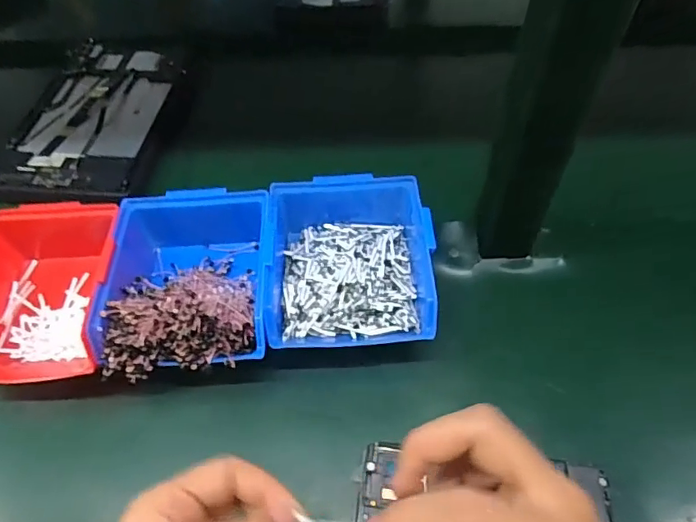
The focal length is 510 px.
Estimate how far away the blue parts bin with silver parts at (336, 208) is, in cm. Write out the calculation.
Endpoints: (264, 263), (432, 263)
True size: about 13.7 cm
Size in the image = 432 - 264 = 168 px
Distance = focal length * true size / size in the image = 510 * 13.7 / 168 = 41.6 cm
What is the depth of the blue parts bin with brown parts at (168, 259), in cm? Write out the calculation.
Endpoints: (192, 190), (192, 369)
True size: about 14.4 cm
Size in the image = 369 - 190 = 179 px
Distance = focal length * true size / size in the image = 510 * 14.4 / 179 = 41.0 cm
